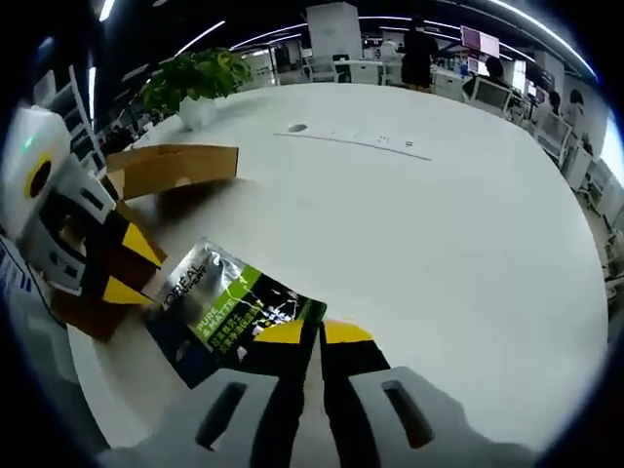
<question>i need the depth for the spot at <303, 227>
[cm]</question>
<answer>19.5 centimetres</answer>
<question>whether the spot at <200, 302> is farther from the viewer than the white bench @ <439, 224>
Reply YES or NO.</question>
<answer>NO</answer>
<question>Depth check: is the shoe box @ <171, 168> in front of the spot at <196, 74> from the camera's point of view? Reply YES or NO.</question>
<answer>YES</answer>
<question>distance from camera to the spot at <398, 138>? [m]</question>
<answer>0.300 metres</answer>
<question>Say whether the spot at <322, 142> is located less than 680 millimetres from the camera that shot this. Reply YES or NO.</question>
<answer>YES</answer>
